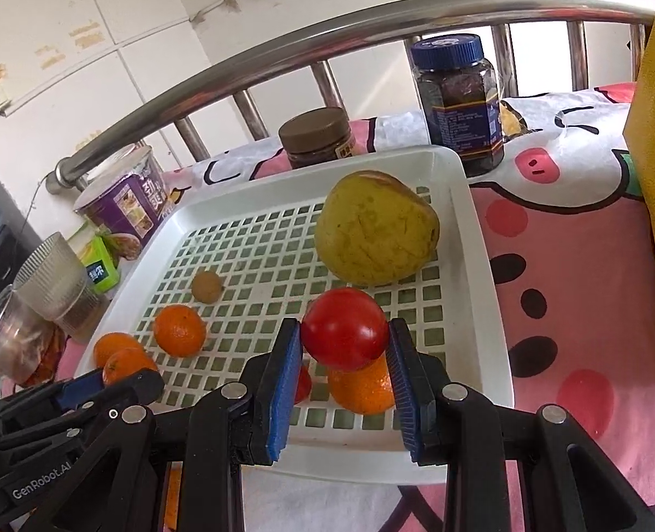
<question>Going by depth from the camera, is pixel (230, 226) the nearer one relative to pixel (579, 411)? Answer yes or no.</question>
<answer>No</answer>
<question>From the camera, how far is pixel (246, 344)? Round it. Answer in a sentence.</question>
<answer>From the viewpoint of this photo, pixel (246, 344) is 0.22 meters away.</answer>
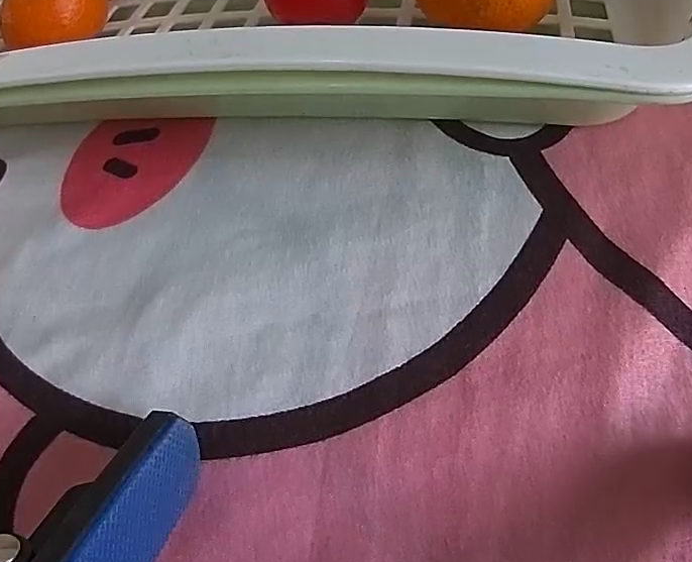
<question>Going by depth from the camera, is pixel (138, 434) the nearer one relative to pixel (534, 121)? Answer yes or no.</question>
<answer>Yes</answer>
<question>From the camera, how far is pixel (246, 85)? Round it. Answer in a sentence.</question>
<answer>From the viewpoint of this photo, pixel (246, 85) is 0.13 meters away.</answer>
